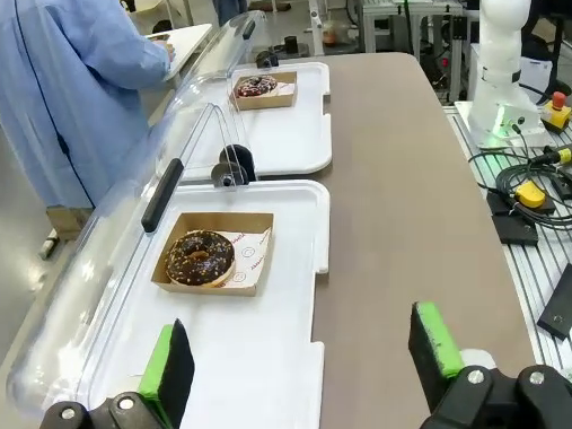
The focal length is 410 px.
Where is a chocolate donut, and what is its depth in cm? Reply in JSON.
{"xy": [201, 259], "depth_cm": 52.3}
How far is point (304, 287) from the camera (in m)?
0.49
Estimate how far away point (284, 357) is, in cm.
42.6
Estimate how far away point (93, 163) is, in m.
0.82
